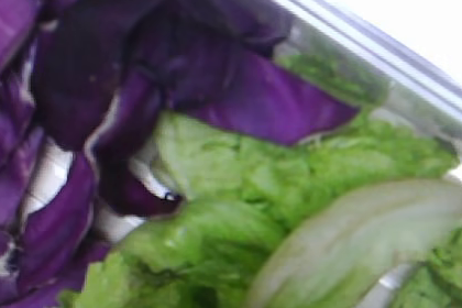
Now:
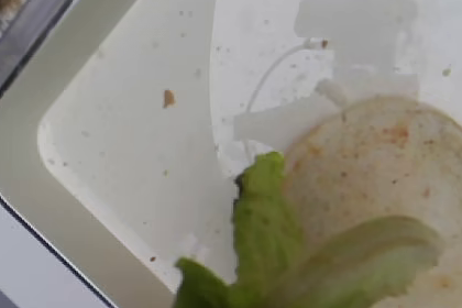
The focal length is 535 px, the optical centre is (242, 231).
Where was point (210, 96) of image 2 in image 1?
out of view
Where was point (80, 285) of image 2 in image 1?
out of view
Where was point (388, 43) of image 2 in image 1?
out of view
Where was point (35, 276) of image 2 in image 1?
out of view
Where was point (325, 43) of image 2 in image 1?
out of view
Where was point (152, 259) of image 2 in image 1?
out of view
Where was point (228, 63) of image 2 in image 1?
out of view
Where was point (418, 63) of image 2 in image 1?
out of view
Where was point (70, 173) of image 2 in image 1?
out of view
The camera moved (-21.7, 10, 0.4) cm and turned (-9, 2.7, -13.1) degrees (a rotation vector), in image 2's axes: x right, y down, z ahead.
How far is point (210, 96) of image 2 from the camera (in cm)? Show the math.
Same point in image 1: out of view, so can't triangulate
Depth by eye ≈ 20.6 cm
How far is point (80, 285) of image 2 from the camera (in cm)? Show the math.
Same point in image 1: out of view, so can't triangulate
Depth by eye ≈ 25.4 cm
